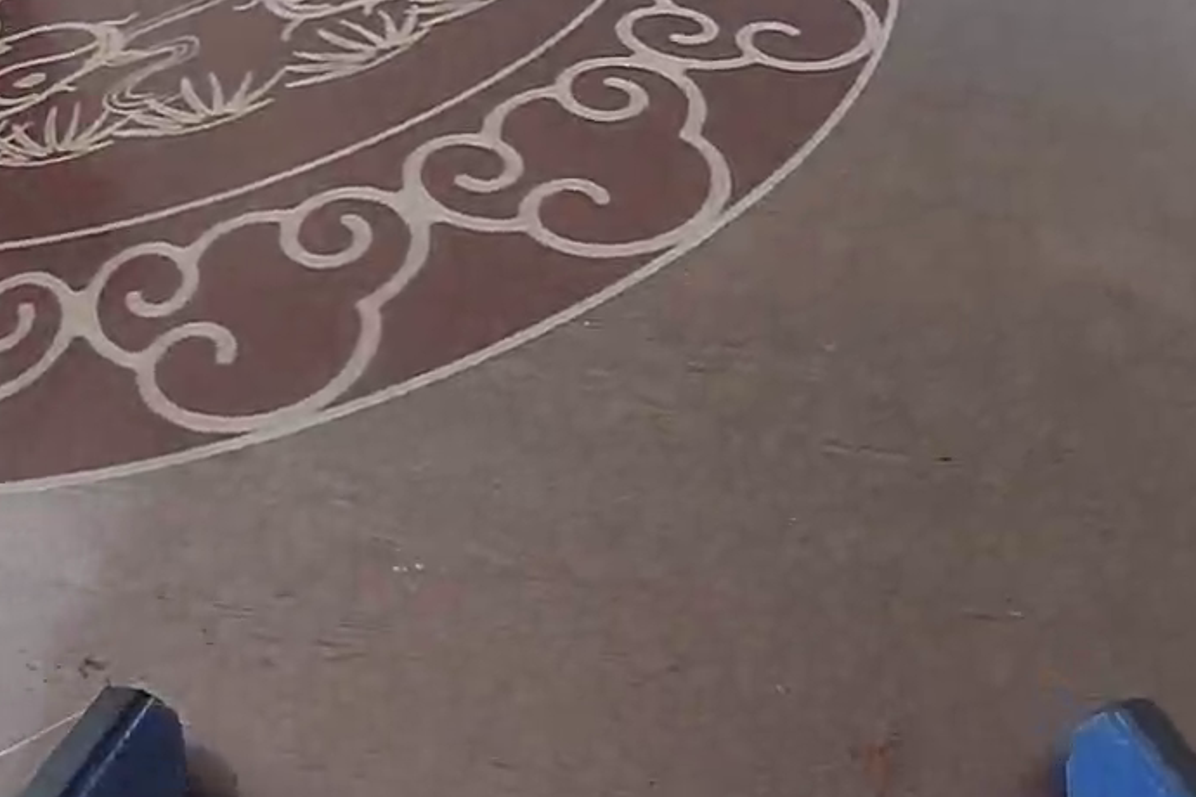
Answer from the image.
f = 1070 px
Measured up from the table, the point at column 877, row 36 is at 0 cm.
